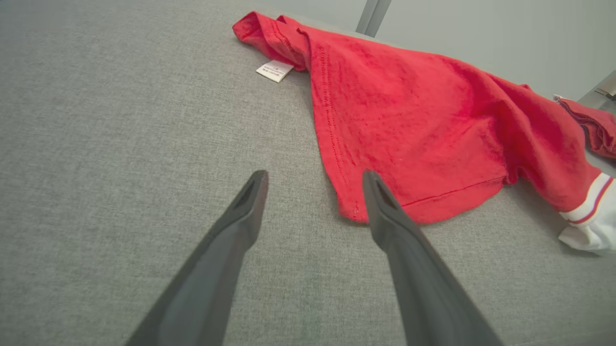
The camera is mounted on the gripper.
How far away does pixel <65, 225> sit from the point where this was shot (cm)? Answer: 11.6
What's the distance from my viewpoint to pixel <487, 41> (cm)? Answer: 70.3
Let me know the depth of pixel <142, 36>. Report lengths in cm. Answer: 21.4
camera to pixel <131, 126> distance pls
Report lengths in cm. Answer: 15.6
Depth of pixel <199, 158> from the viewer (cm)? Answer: 15.6
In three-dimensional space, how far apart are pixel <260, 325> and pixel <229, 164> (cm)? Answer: 9.7
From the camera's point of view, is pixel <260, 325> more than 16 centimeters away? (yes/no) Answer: no
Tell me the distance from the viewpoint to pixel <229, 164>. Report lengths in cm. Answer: 16.0
